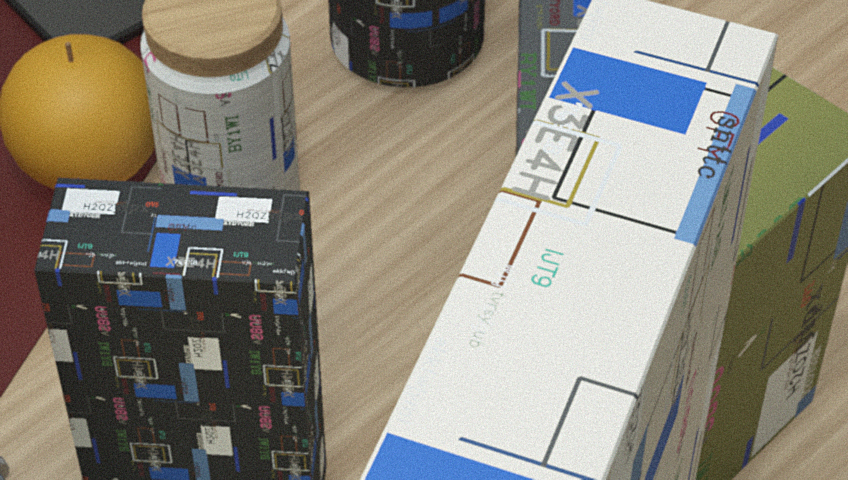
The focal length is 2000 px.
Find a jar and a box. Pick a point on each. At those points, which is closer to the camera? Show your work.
Jar: pixel (221, 92), depth ≈ 83.2 cm
Box: pixel (185, 330), depth ≈ 69.7 cm
Compare the depths: 69.7 < 83.2
Closer to the camera: box
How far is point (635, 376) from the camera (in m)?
0.482
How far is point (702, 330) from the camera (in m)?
0.592
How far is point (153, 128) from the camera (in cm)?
87.9
